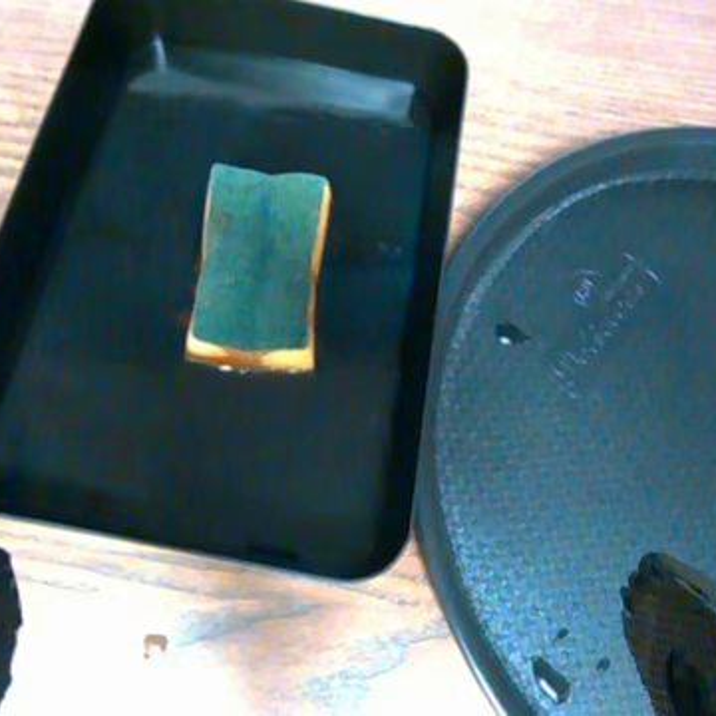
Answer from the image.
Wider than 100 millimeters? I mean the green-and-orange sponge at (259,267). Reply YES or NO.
NO
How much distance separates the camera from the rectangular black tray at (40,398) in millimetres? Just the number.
285
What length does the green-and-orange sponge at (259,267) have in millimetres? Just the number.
92
